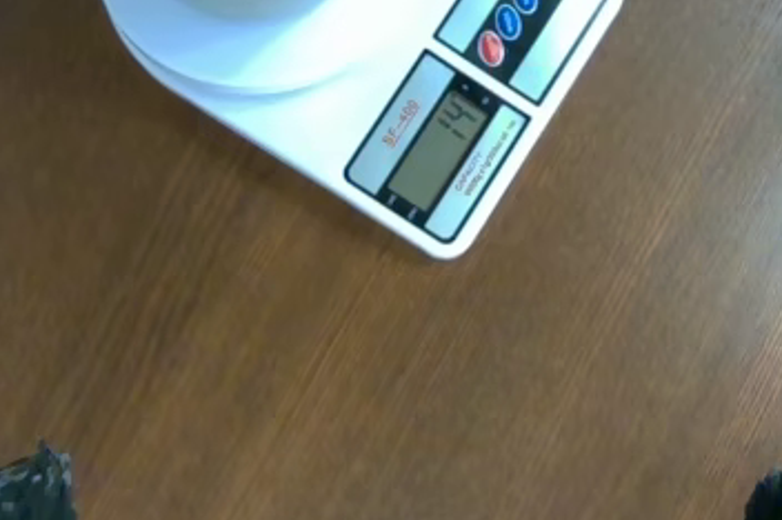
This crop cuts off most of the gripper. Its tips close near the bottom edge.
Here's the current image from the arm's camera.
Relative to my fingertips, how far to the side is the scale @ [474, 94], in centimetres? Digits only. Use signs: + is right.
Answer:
2.5
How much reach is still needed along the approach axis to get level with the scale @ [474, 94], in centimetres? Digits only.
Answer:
24.2
